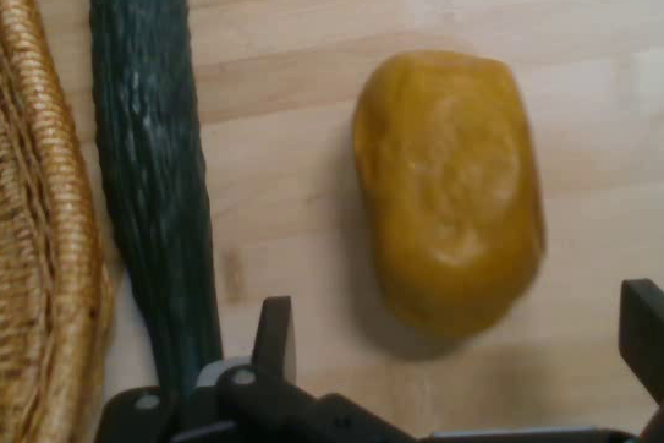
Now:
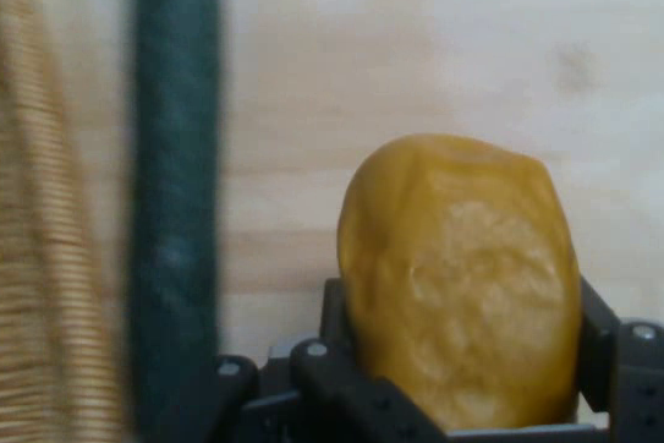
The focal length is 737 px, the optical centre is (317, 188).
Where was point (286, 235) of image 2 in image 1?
[261, 62]
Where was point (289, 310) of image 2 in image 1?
[271, 132]
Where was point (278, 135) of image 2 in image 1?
out of view
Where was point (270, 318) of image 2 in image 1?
[254, 142]
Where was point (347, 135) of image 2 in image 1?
out of view
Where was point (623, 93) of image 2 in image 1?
out of view
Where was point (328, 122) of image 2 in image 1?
out of view
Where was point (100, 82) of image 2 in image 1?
out of view
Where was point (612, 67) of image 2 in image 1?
out of view
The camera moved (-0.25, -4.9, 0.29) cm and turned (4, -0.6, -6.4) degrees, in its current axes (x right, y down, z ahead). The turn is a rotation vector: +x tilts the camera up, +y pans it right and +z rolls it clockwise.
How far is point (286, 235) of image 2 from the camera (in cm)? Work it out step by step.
Same point in image 1: (261, 62)
Lens distortion: small
Corrected for the turn = (261, 62) rotated by (-4, 0.6, 6.4) degrees = (281, 109)
Disparity in y = 109 - 235 = -126 px
Pixels from centre = 109 - 188 = -79 px
Depth = (focal length * move down - pixels from centre * move ahead) / disparity = (737 * (-4.9) - (-79) * 0.29) / (-126) = (-3611.3 - (-22.91)) / (-126) = -3588.39 / (-126) = 28.5 cm
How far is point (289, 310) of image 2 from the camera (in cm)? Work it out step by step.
Same point in image 1: (271, 132)
Lens distortion: small
Corrected for the turn = (271, 132) rotated by (-4, 0.6, 6.4) degrees = (282, 179)
Disparity in y = 179 - 310 = -131 px
Pixels from centre = 179 - 188 = -9 px
Depth = (focal length * move down - pixels from centre * move ahead) / disparity = (737 * (-4.9) - (-9) * 0.29) / (-131) = (-3611.3 - (-2.61)) / (-131) = -3608.69 / (-131) = 27.5 cm
